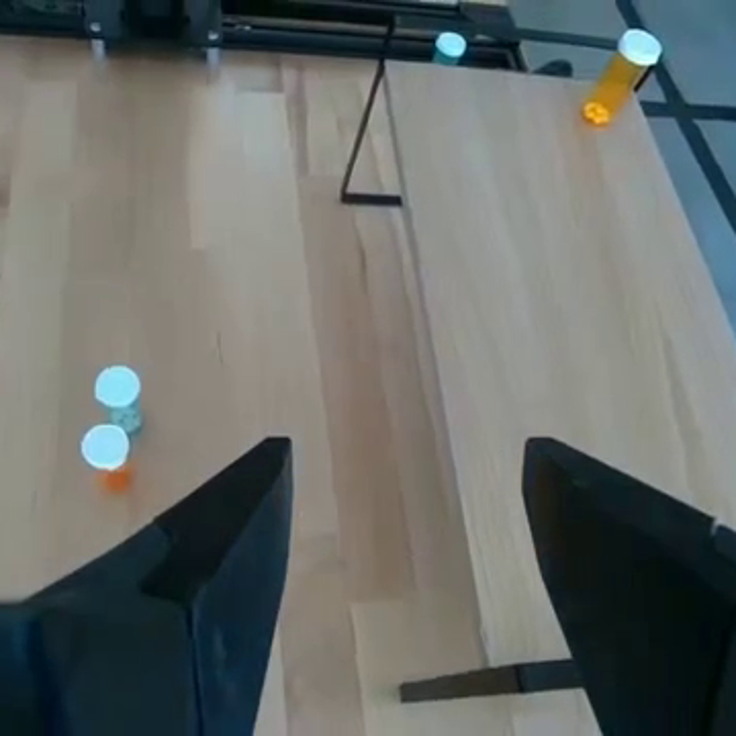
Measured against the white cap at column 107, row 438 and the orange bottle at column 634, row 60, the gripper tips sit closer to the white cap.
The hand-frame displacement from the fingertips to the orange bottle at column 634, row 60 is 0.185 m to the right, 0.092 m up and 0.374 m forward.
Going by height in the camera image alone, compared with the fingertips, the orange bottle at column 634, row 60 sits higher.
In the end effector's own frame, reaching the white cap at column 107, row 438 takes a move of 0.148 m to the left, 0.124 m down and 0.256 m forward.
